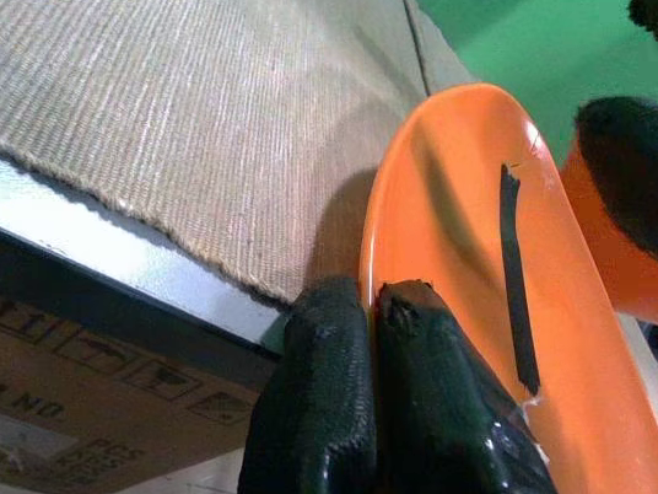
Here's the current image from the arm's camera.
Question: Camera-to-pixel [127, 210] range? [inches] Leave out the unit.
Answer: 3.3

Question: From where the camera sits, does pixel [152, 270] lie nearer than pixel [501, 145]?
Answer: yep

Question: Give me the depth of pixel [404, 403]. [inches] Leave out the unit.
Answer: 2.6

